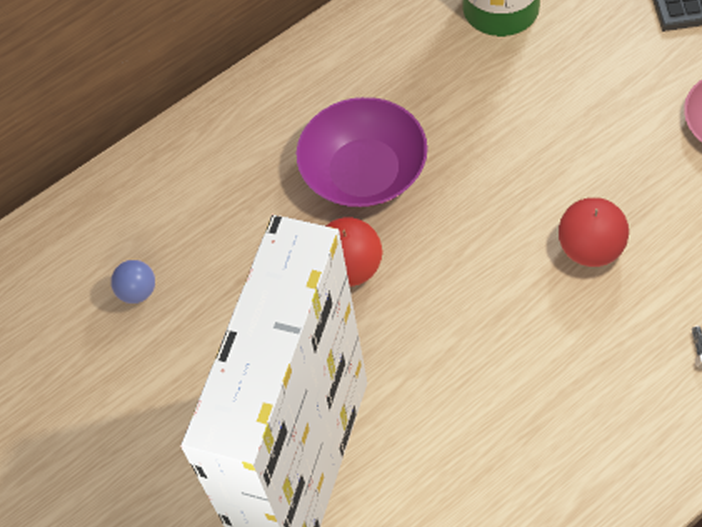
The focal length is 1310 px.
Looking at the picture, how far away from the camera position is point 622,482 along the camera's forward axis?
1201 mm

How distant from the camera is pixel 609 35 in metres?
1.454

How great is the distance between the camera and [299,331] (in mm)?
977

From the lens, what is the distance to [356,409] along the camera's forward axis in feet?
4.086

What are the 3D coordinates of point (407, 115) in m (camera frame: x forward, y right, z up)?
(1.382, 0.060, 0.157)

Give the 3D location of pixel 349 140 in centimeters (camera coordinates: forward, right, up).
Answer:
(140.9, -0.2, 13.3)

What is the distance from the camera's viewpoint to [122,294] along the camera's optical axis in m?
1.310

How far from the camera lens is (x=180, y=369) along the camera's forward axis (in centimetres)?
129.8

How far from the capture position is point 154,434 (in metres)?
1.267

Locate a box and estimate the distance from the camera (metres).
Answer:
(280, 399), 0.963 metres

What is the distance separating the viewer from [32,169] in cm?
142.9
